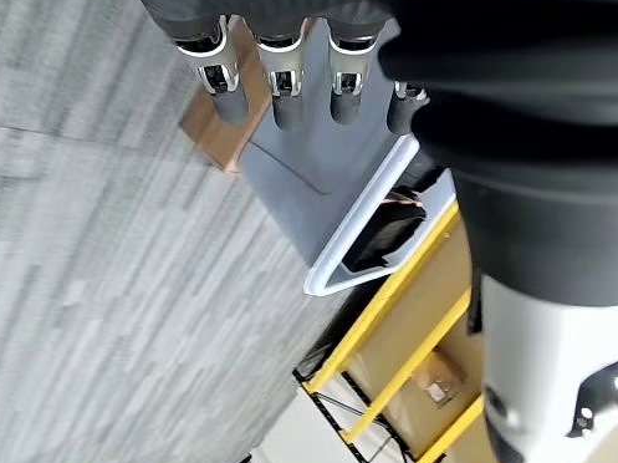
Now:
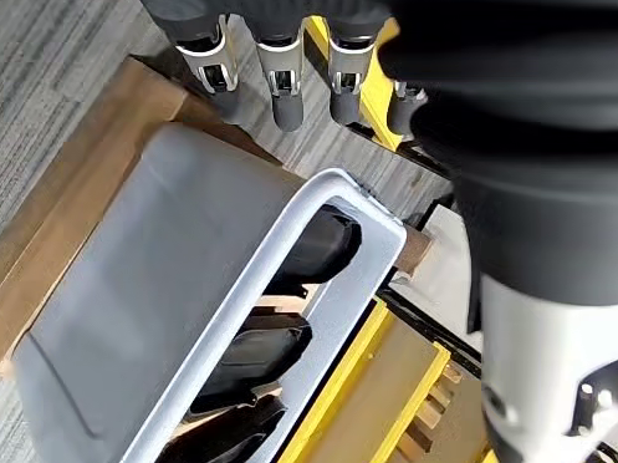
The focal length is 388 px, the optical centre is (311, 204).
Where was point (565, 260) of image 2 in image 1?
on the gripper
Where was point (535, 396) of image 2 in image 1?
on the gripper
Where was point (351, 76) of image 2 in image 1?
on the gripper
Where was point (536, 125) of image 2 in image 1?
on the gripper
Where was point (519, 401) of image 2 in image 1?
on the gripper
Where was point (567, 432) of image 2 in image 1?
on the gripper
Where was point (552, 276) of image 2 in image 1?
on the gripper
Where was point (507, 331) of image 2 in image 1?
on the gripper
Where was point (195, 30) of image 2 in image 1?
on the gripper
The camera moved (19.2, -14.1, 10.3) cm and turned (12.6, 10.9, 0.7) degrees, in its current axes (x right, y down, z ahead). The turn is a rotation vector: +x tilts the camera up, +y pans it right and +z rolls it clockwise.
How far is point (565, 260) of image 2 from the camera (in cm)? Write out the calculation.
In image 1: it moves with the camera, so can't triangulate
Depth by eye ≈ 6.8 cm
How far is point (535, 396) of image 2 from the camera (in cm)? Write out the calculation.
In image 1: it moves with the camera, so can't triangulate
Depth by eye ≈ 8.7 cm
